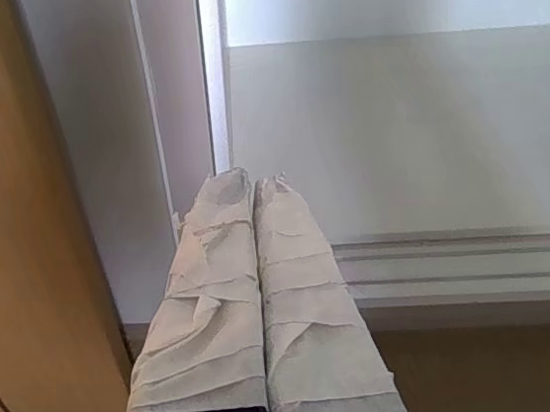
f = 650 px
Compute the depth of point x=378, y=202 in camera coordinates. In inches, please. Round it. approximately 38 in
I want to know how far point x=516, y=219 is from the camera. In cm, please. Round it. approximately 95 cm
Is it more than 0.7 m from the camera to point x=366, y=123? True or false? true
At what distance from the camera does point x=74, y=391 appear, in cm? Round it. approximately 69 cm
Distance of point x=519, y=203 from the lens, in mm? approximately 970 mm
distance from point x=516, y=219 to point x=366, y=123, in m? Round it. approximately 0.27 m
